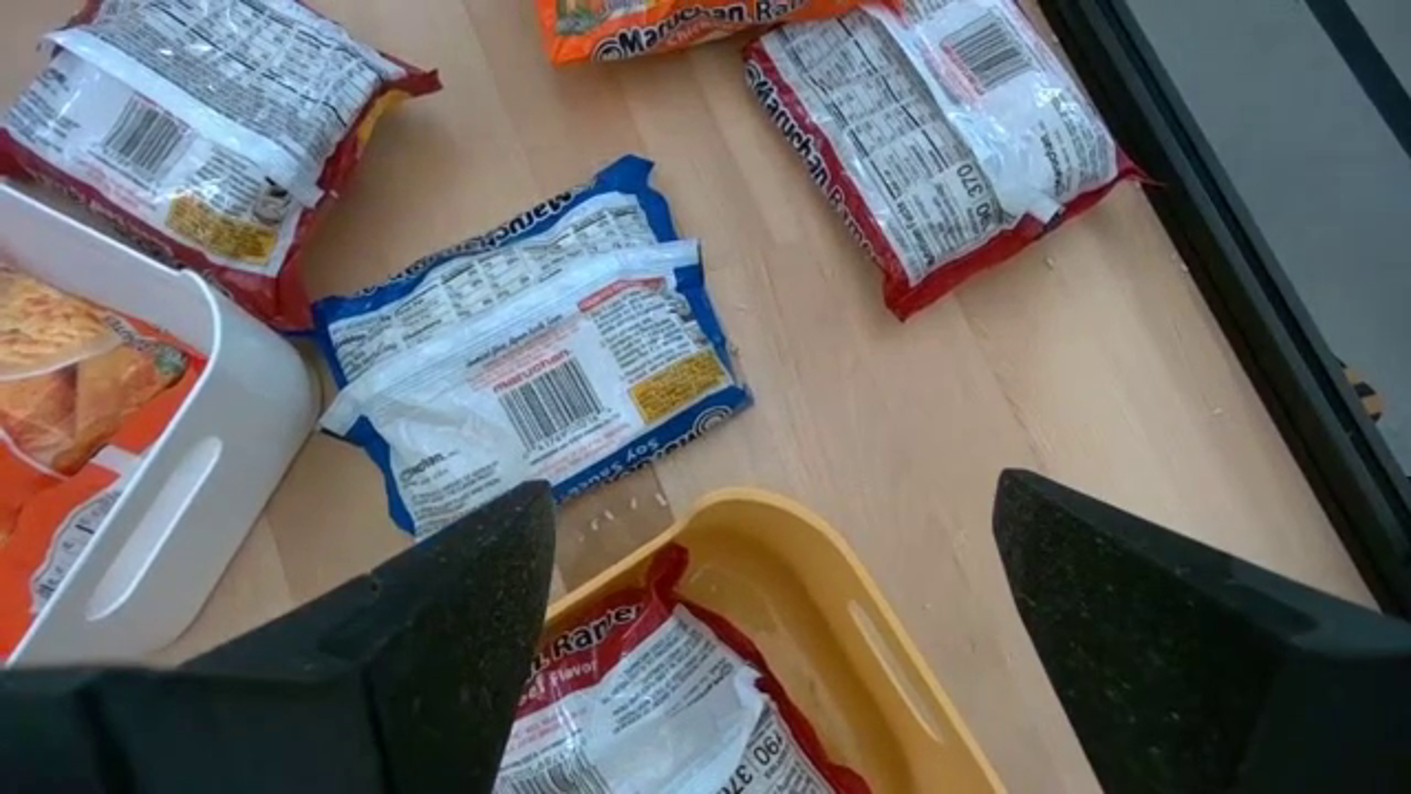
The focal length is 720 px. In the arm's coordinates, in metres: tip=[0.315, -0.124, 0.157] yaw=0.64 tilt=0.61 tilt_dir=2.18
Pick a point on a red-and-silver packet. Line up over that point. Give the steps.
Red-and-silver packet: at (664, 706)
Spot straight below the gripper: (725, 549)
Error right in the picture ≈ -0.020 m
Error up in the picture ≈ -0.047 m
Picture right, in the arm's axes = (cos(yaw), sin(yaw)) = (cos(0.64), sin(0.64)) = (0.802, 0.597)
Picture up, in the arm's axes = (-sin(yaw), cos(yaw)) = (-0.597, 0.802)
Move = error right · picture right + error up · picture up = -0.020 · (0.802, 0.597) + (-0.047) · (-0.597, 0.802) = (0.012, -0.050) m
Target = tip + move = (0.315, -0.124) + (0.012, -0.050) = (0.327, -0.174) m
Distance to move = √(0.012² + (-0.050)²) = 0.051 m
Lined up before the move (within 0.02 m)? 0.051 ≥ 0.02, so no
